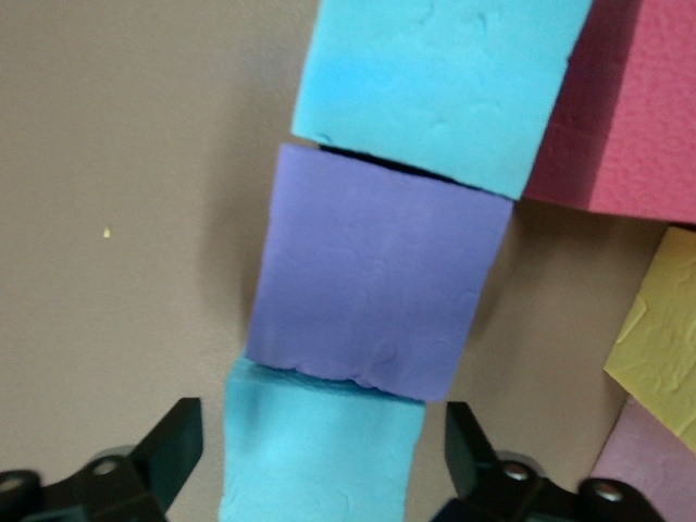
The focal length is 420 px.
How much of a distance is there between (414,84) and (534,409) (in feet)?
0.491

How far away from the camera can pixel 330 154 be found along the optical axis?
0.103 metres

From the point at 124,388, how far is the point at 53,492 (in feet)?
0.289

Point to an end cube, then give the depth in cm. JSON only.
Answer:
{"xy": [314, 429], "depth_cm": 11.8}

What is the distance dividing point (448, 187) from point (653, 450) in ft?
0.464

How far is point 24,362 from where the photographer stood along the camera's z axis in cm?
18.4

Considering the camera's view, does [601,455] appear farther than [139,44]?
Yes

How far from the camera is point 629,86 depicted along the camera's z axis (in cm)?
9.8

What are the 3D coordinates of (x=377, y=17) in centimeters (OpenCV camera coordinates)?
(0.6, -5.5, 9.3)

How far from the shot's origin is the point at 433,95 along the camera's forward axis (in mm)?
97

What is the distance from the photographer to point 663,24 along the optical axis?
0.094 meters

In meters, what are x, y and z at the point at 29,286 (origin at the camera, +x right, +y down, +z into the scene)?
(-0.134, 0.009, 0.174)

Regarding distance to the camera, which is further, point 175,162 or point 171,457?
point 175,162

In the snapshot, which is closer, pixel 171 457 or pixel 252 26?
pixel 171 457

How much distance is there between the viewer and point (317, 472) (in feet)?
0.398

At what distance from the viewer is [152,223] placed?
0.542ft

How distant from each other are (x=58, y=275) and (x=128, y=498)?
12.1 cm

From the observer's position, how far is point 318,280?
0.358 feet
